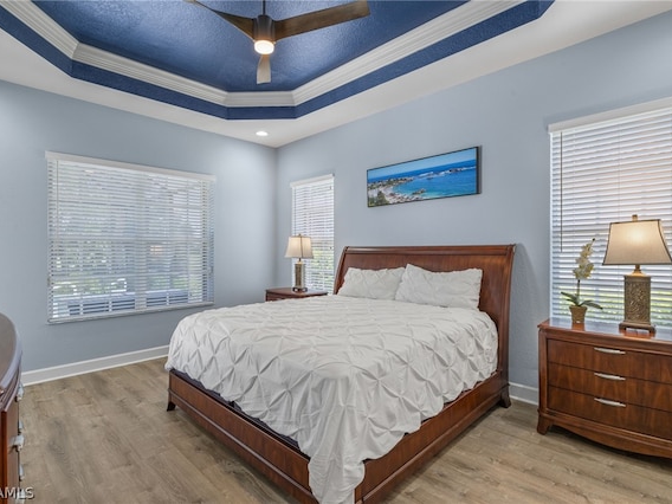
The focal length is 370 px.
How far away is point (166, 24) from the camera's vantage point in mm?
2924

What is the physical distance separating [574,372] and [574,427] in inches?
14.2

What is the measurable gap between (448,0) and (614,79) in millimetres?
1354

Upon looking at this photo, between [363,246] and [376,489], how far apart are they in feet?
9.62

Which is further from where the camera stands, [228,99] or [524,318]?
[228,99]

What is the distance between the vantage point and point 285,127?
471 cm

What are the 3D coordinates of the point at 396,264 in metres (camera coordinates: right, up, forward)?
(0.65, -0.13, 3.93)

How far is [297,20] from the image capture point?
7.58 feet

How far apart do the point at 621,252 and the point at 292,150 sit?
4.13 meters

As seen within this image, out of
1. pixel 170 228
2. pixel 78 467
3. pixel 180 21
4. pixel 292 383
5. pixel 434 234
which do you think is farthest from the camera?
pixel 170 228

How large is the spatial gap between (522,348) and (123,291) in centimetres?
410

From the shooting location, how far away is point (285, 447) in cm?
182

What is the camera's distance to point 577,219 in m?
2.93

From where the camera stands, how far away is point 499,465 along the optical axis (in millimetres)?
2200

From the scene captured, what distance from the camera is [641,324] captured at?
7.69 feet

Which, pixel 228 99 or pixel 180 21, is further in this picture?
pixel 228 99

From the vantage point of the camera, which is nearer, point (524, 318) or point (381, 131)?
point (524, 318)

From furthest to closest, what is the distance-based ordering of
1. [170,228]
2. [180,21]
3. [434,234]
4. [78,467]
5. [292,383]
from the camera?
1. [170,228]
2. [434,234]
3. [180,21]
4. [78,467]
5. [292,383]

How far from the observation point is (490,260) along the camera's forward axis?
3.25m

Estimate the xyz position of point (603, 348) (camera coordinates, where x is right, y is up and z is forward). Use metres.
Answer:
(1.68, -0.60, 2.33)

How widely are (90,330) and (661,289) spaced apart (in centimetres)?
505

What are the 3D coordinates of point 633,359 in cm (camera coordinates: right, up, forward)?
(178, -64, 223)

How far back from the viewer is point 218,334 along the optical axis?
2370mm
